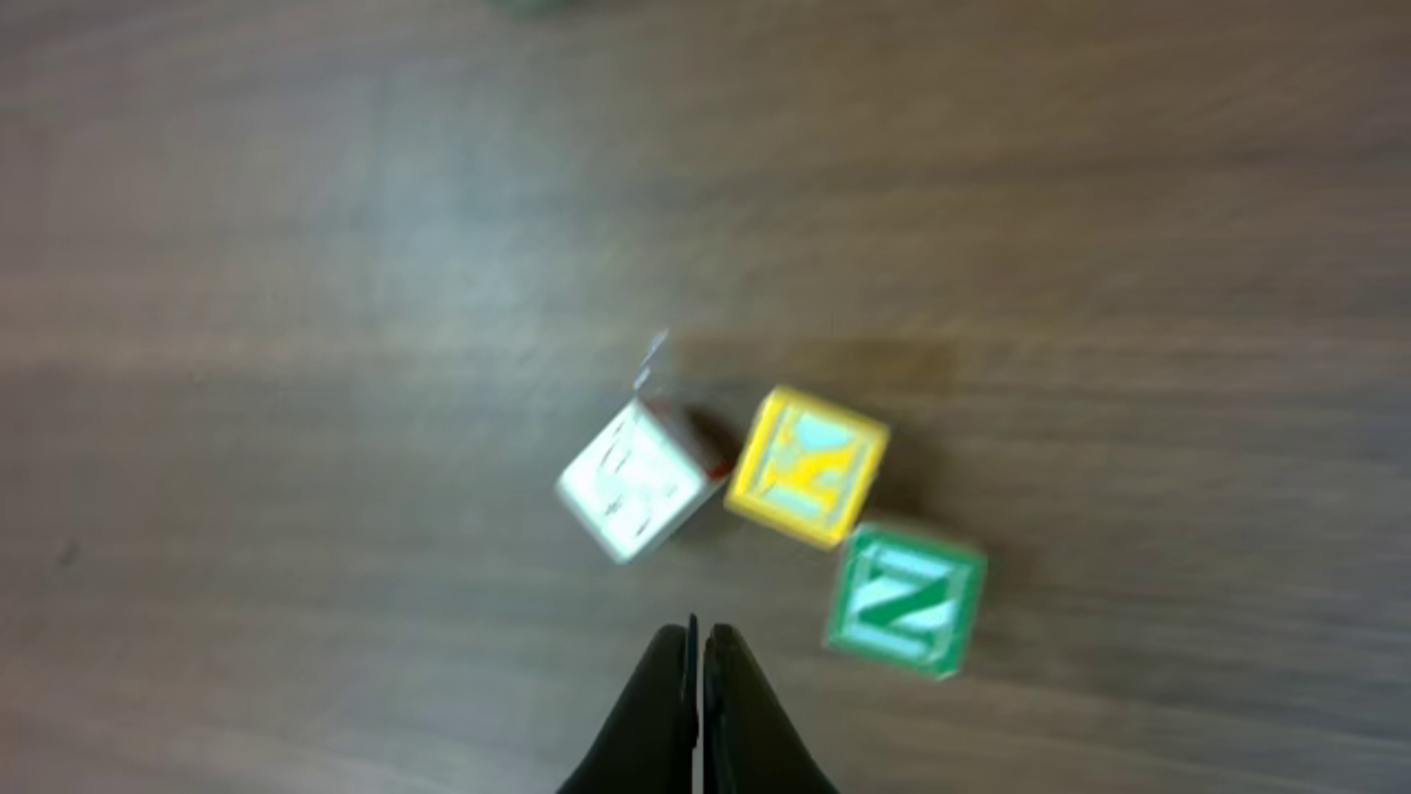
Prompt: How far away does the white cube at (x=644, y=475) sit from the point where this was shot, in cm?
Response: The camera is separated from the white cube at (x=644, y=475) by 18.3 cm.

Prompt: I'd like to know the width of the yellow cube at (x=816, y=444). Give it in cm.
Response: Width-wise, the yellow cube at (x=816, y=444) comes in at 3.0 cm.

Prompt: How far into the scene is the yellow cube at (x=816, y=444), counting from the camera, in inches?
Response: The yellow cube at (x=816, y=444) sits 6.7 in from the camera.

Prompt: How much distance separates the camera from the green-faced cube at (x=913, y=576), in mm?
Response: Relative to the camera, the green-faced cube at (x=913, y=576) sits at a depth of 164 mm.

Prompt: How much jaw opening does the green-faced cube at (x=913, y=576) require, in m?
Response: The green-faced cube at (x=913, y=576) is roughly 0.031 m across.

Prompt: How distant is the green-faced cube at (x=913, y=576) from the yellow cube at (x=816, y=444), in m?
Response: The actual distance between the yellow cube at (x=816, y=444) and the green-faced cube at (x=913, y=576) is close to 0.037 m.

